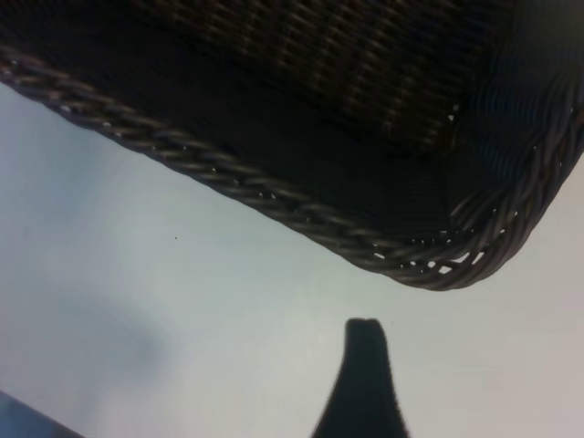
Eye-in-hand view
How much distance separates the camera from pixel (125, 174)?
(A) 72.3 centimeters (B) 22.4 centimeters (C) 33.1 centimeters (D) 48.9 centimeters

C

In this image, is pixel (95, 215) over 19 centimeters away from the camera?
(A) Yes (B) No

A

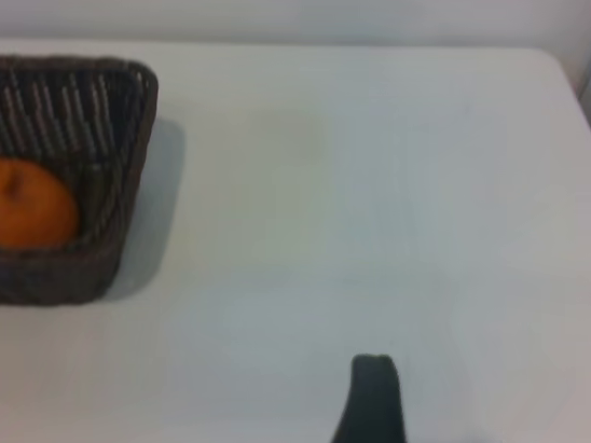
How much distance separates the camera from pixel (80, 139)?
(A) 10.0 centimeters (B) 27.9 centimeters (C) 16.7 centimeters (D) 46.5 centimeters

D

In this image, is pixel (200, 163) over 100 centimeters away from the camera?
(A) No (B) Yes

A

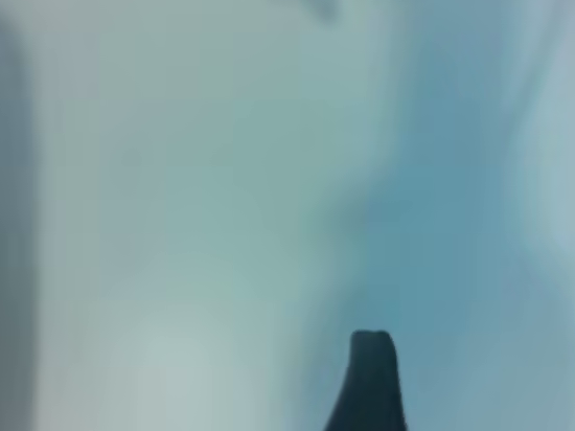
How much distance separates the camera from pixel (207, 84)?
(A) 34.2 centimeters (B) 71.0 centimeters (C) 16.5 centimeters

C

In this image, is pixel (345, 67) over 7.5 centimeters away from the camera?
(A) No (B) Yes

B

